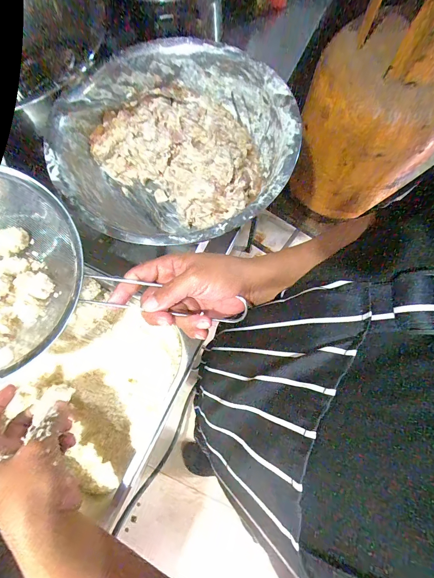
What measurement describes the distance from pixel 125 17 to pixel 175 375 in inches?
20.30

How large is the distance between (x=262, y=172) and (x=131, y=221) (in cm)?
23.4

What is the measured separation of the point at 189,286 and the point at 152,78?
419mm

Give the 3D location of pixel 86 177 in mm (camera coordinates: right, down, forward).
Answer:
(-205, -175, 438)

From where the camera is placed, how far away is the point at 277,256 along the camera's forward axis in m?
0.299

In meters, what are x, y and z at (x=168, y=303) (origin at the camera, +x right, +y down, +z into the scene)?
(-0.044, 0.013, 0.254)

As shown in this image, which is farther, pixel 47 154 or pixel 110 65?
pixel 110 65

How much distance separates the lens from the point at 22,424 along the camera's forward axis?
286mm

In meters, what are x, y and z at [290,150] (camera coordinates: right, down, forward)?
(0.098, -0.185, 0.370)

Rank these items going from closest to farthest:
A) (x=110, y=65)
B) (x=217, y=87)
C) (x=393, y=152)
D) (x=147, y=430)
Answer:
(x=147, y=430) < (x=110, y=65) < (x=217, y=87) < (x=393, y=152)

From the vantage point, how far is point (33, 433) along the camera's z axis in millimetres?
245

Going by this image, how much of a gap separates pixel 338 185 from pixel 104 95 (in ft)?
1.684

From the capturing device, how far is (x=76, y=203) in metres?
0.359

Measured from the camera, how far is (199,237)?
0.338 meters

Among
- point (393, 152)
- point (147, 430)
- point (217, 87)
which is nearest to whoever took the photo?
point (147, 430)

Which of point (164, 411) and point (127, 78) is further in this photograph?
point (127, 78)

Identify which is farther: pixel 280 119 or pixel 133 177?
pixel 133 177

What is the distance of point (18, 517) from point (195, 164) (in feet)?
1.451

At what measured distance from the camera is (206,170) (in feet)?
1.406

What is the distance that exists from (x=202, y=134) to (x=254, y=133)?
0.338ft

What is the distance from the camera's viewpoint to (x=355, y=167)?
589 millimetres

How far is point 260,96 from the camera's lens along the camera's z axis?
0.432m

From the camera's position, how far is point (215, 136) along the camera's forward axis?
423 millimetres
